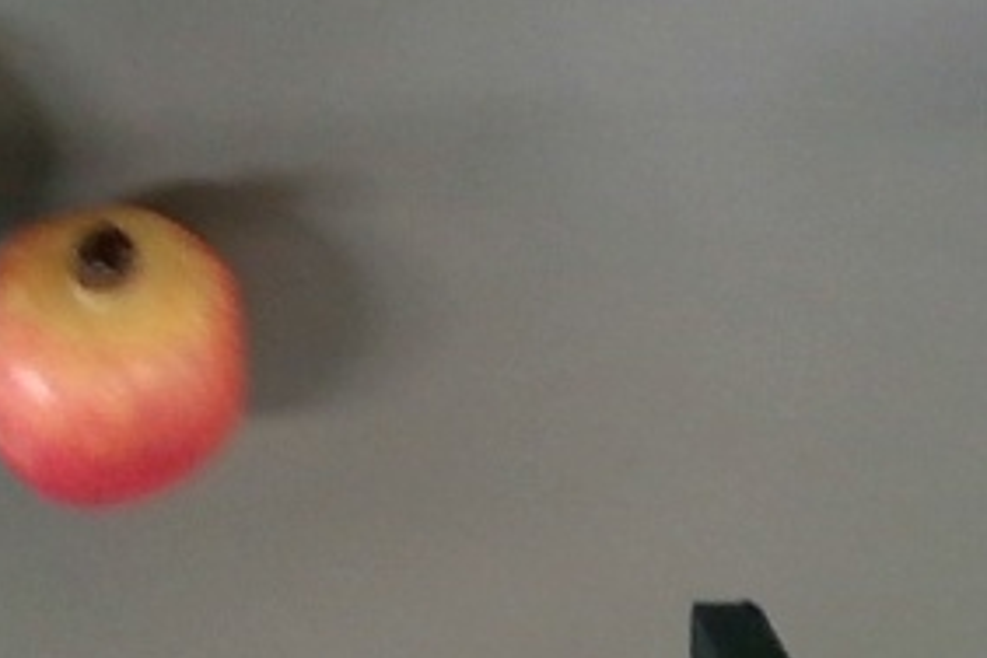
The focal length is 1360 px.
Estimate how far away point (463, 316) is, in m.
0.385
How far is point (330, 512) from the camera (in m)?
0.418
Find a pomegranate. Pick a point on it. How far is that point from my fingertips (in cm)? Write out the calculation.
Where the fingertips would meet: pixel (294, 631), depth: about 16.4 cm
Pomegranate: pixel (113, 351), depth: about 33.3 cm
Forward = object depth - fingertip depth = 33.3 - 16.4 = 16.9 cm
Right of the fingertips: about -5.5 cm
Down from the fingertips: about -0.7 cm
Straight-line distance = sqrt(forward^2 + right^2 + down^2) = sqrt(16.9^2 + (-5.5)^2 + (-0.7)^2) = 17.8 cm
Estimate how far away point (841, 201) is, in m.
0.357
